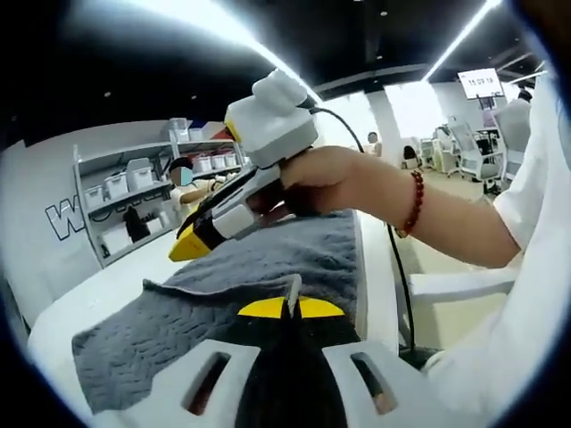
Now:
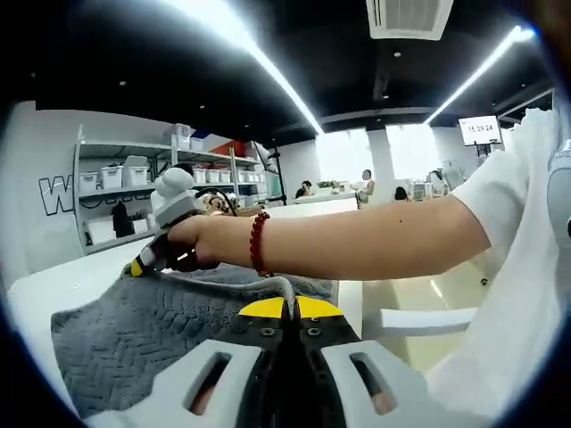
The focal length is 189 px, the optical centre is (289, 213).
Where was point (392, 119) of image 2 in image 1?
[389, 80]
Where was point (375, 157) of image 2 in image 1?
[378, 118]
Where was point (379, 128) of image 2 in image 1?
[378, 90]
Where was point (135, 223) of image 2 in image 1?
[148, 224]
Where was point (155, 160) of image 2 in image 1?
[158, 159]
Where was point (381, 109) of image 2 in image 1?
[376, 70]
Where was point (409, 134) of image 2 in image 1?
[409, 92]
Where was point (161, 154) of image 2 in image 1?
[162, 151]
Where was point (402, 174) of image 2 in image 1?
[408, 132]
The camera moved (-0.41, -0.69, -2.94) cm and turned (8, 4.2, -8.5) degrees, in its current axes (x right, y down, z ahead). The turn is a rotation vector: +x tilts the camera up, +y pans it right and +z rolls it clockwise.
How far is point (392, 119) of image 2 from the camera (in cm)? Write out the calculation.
Match in image 1: (389, 80)
Lens distortion: too large to triangulate
Depth ≈ 443.7 cm
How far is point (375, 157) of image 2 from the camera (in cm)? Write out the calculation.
Match in image 1: (378, 118)
Lens distortion: too large to triangulate
Depth ≈ 498.3 cm
